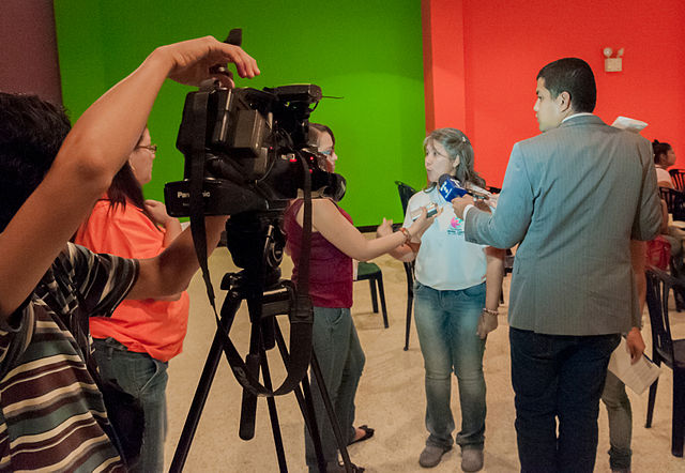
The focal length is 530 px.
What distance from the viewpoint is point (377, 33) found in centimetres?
744

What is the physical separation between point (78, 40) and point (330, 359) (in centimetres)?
612

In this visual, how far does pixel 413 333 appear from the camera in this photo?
3.77 meters

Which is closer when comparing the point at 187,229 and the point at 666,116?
the point at 187,229

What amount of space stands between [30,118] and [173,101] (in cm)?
681

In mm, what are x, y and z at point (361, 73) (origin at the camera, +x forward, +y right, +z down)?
(7473, 263, -2294)

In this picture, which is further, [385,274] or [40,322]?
[385,274]

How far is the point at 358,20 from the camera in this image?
7395 mm

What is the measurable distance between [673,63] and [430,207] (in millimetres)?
7595

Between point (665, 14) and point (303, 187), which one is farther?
point (665, 14)

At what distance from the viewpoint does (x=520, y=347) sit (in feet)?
5.33

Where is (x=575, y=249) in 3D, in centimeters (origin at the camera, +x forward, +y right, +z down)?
(150, 66, 4)

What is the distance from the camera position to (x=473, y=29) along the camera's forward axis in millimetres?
7387

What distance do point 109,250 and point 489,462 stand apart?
5.50 feet

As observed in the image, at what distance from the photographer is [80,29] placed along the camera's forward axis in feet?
20.9

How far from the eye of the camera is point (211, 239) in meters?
0.97

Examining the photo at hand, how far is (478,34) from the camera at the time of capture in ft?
24.2

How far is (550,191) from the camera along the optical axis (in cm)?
150

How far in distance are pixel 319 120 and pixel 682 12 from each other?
5.37m

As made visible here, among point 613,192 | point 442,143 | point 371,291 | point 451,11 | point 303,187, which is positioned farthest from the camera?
point 451,11

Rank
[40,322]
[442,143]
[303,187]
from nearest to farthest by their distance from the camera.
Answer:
[40,322], [303,187], [442,143]

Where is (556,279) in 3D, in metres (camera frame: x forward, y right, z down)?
(1.52, 0.61, 0.12)

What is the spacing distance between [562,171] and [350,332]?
3.14ft
